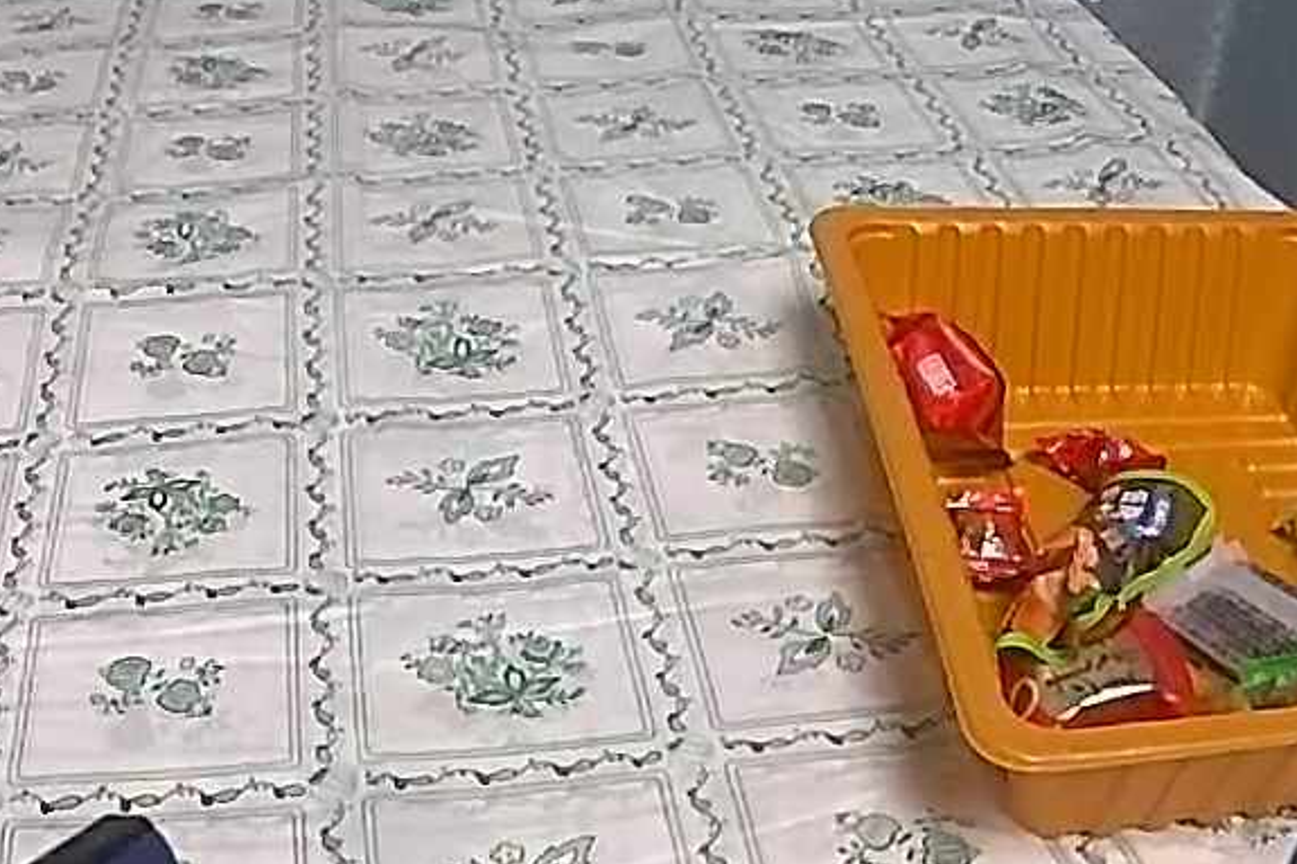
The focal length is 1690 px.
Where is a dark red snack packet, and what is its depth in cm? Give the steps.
Position in the image: (959, 355)
Edges: (918, 312), (985, 447)
Span in pixels = sqrt((985 - 918)**2 + (447 - 312)**2) = 151 px
Physical span ~ 5.2 cm
Distance from the camera = focal length * physical span / span in pixels = 1690 * 5.2 / 151 = 58.2 cm
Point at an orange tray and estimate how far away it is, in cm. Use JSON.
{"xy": [1234, 334], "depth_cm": 63.1}
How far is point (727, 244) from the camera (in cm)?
69.8
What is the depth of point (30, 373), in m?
0.59
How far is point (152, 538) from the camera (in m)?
0.53
